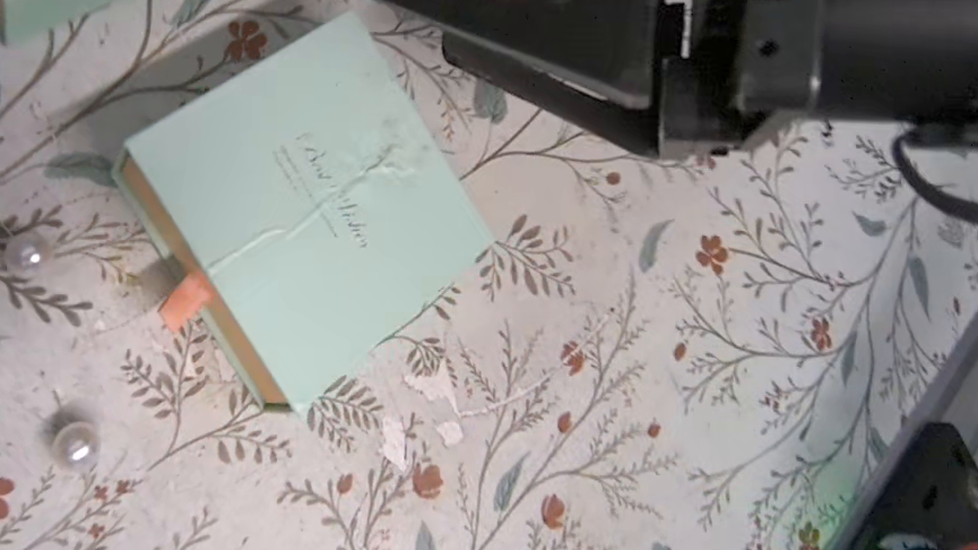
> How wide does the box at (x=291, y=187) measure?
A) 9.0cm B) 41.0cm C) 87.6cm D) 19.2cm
A
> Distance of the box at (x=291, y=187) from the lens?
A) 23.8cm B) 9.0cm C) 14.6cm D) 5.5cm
A
